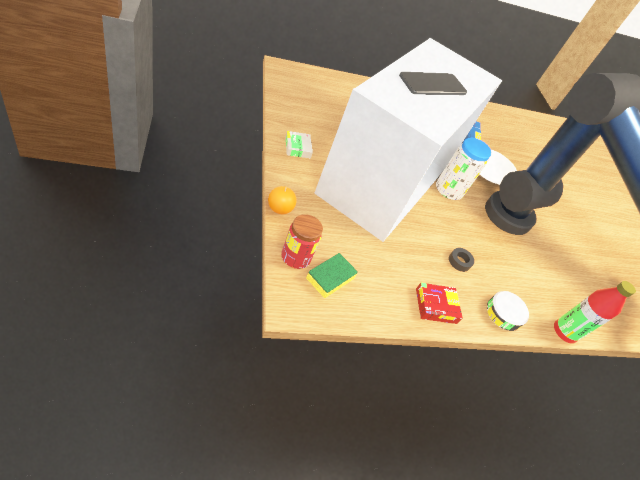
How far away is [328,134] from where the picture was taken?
1.27 meters

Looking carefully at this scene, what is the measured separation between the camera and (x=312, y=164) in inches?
46.27

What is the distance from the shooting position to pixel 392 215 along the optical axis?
3.326 ft

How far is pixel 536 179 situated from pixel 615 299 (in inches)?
13.06

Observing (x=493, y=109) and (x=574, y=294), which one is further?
(x=493, y=109)

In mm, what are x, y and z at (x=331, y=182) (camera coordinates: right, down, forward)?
(26, -131, 1062)

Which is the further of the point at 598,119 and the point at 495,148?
the point at 495,148

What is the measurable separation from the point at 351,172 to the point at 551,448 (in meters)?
1.62

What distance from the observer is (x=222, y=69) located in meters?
2.95

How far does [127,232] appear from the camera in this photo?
6.618ft

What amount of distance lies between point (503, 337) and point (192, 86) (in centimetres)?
238.6

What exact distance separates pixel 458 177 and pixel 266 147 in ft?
1.61

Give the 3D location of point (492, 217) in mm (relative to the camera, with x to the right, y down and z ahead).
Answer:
(451, -59, 1215)

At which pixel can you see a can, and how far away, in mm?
(507,311), 996 mm

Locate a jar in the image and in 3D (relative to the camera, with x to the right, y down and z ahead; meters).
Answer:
[302,241], at (-0.034, 0.003, 0.891)

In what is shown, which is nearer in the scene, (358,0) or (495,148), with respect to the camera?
(495,148)

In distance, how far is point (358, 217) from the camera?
3.526 feet

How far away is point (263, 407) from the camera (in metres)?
1.71

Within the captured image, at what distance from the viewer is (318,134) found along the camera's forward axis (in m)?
1.26
